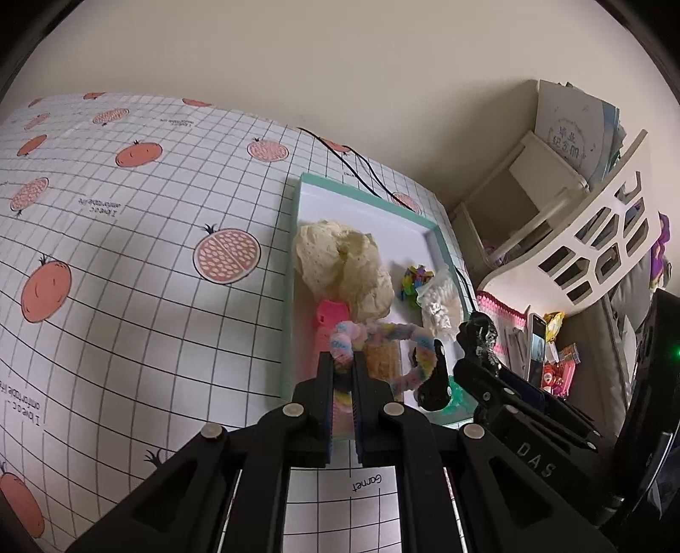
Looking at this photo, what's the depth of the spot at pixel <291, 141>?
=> 392 mm.
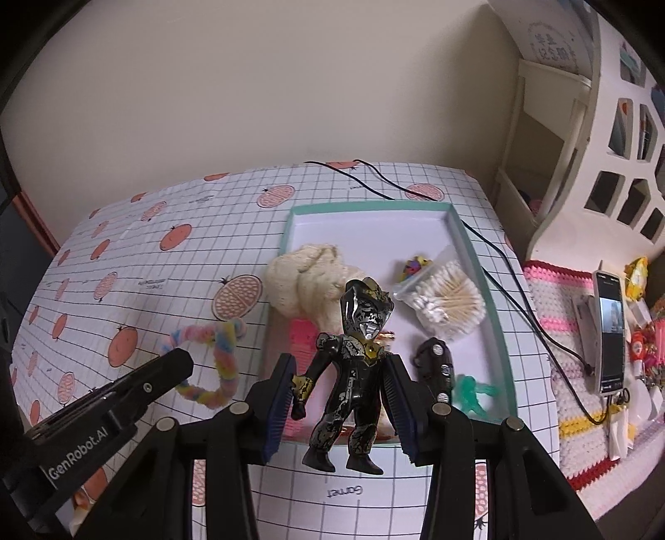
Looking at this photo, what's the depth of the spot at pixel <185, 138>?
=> 450 mm.
